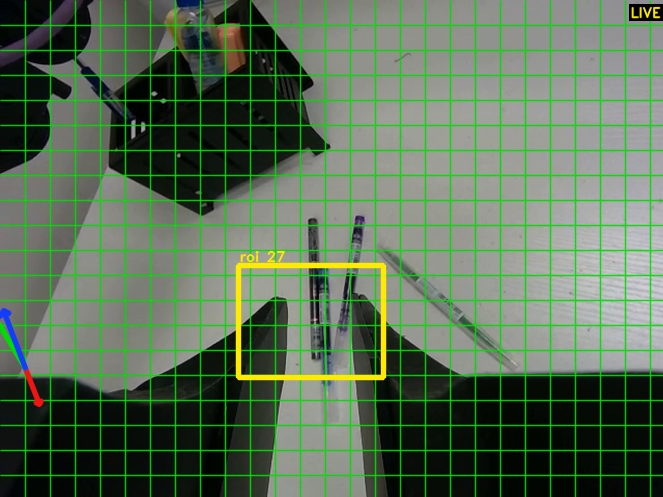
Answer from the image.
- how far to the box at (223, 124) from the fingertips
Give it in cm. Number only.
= 29.3
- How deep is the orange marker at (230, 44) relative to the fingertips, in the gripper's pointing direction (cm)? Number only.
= 29.9
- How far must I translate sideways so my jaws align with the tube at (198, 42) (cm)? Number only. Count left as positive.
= 11.4
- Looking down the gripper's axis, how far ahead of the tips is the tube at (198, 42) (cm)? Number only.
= 29.5
